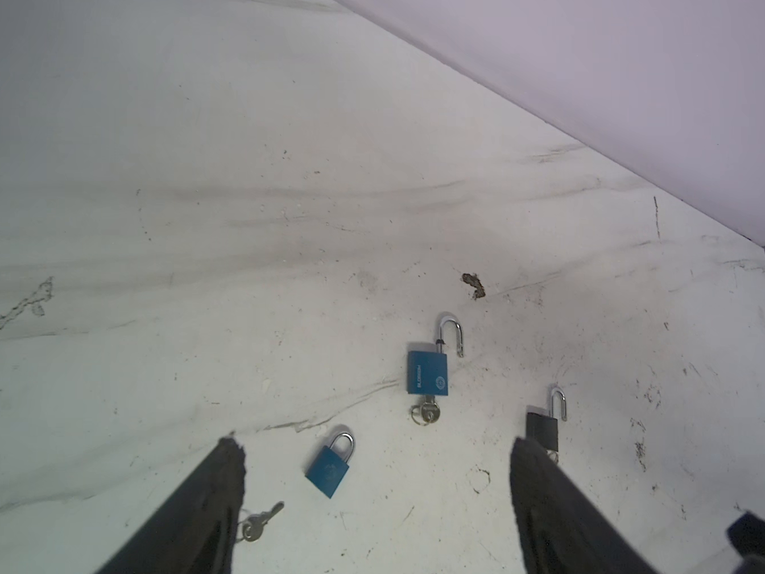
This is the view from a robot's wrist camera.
In the photo, does the key near column 253, row 525 sit to the right or to the left of the fingertips?
1. left 2. right
1
The key near column 253, row 525 stays where it is. Does the small black padlock near column 542, row 428 need to be moved left or right to reach it?
1. left 2. right
1
Assuming the gripper stays put, which way should the blue padlock near column 326, row 473 be moved to align with it? Pick left or right.
1. right 2. left
1
So the gripper's too close to the key near column 253, row 525 — which way should it move in the image, up or down?
1. up 2. down
1
Ignoring horizontal offset, is the key near column 253, row 525 down or up from the small black padlock near column 542, row 428 in the frame?
1. up 2. down
2
If the gripper moves 40 cm straight forward, do its fingertips undershoot the position level with the small black padlock near column 542, row 428?
1. No 2. Yes
1
Does moving the gripper forward 4 cm result in the fingertips passing the key near column 253, row 525?
1. No 2. Yes
1
